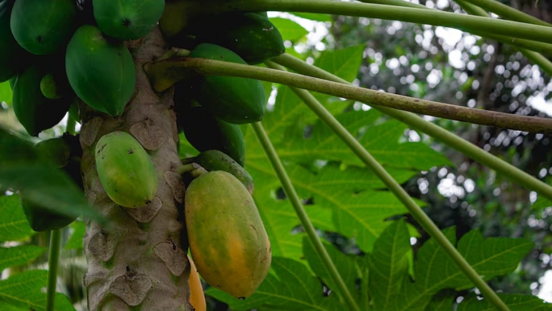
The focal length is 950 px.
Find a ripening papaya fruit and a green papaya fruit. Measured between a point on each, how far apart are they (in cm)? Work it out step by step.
Ripening papaya fruit: pixel (226, 234), depth: about 141.9 cm
Green papaya fruit: pixel (100, 70), depth: about 143.8 cm
Offset in the image plane: about 31.1 cm
Depth offset = 143.8 - 141.9 = 1.9 cm
Distance = sqrt(offset in the image plane^2 + depth offset^2) = sqrt(31.1^2 + 1.9^2) = 31.2 cm
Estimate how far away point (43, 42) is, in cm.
146.5
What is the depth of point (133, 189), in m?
1.39
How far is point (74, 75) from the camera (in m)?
1.45
